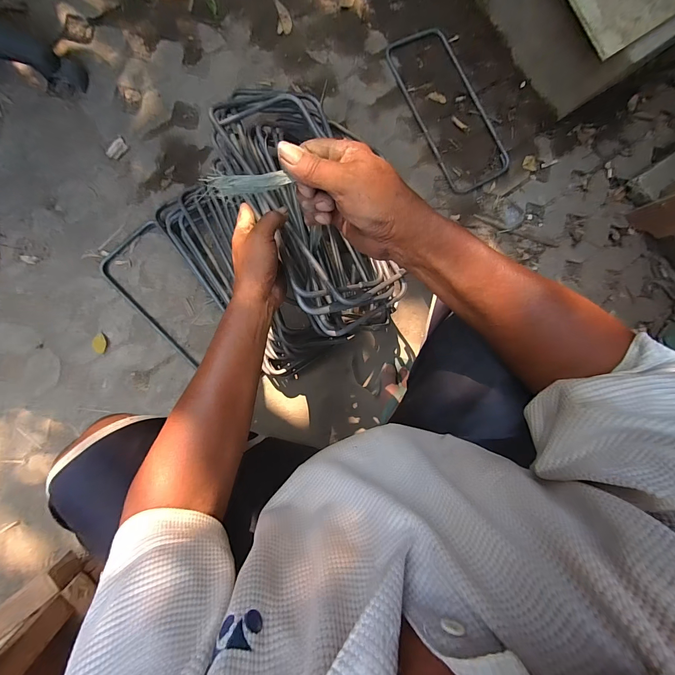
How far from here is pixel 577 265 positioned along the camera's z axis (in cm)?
74.3

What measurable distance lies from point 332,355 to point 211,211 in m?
0.348

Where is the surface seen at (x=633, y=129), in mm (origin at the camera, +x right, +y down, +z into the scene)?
(673, -473, 747)

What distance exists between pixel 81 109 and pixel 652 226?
45.82 inches

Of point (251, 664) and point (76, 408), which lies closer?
point (251, 664)

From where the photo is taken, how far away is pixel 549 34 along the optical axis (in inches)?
24.61

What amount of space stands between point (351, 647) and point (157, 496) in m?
0.207

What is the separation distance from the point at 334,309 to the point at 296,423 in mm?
325

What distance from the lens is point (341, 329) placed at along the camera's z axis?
1.568 ft

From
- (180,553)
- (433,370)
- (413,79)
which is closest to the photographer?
(180,553)

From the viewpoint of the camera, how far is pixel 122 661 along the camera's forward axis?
0.192 meters

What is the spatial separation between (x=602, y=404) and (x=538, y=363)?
0.060 meters

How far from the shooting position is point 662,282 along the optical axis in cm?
76.1

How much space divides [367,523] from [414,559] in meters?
0.054

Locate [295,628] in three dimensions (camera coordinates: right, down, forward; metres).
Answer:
(-0.025, 0.173, 0.196)

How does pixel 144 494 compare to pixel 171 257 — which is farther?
pixel 171 257

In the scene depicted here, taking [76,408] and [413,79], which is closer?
[76,408]

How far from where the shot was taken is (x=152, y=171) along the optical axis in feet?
2.057

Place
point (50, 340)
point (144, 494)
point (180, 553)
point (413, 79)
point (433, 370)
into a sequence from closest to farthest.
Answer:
point (180, 553)
point (144, 494)
point (433, 370)
point (50, 340)
point (413, 79)

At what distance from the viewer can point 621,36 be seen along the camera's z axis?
1.754ft

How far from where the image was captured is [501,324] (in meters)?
0.287

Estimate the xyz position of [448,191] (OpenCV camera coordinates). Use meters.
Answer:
(0.241, -0.316, 0.713)

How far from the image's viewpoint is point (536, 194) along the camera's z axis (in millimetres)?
736
